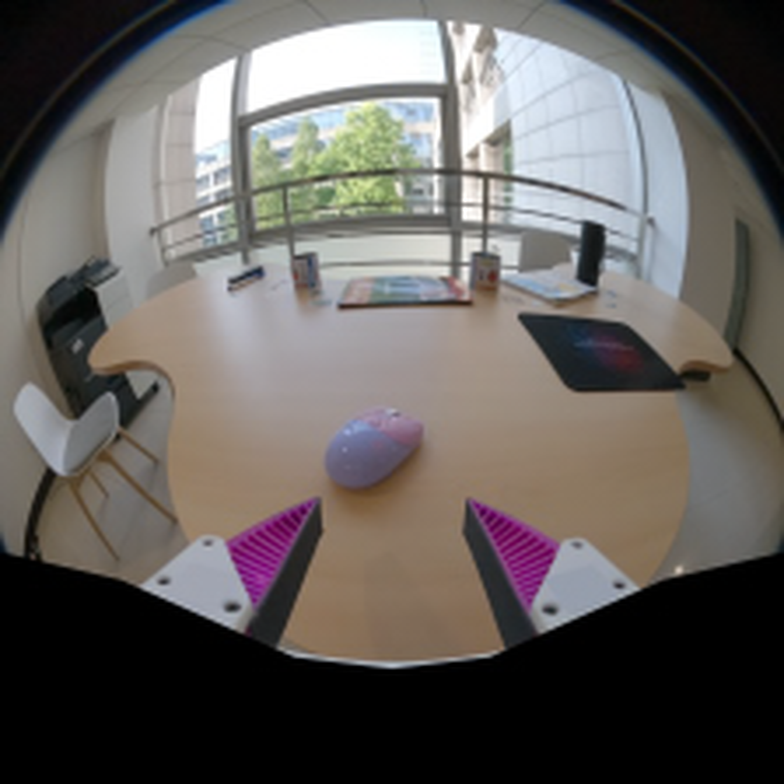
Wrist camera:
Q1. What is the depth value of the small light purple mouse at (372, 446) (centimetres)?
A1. ~25.5 cm

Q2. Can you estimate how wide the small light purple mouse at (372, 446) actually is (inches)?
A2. ~2.2 in

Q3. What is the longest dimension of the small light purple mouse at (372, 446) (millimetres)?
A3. ~81 mm

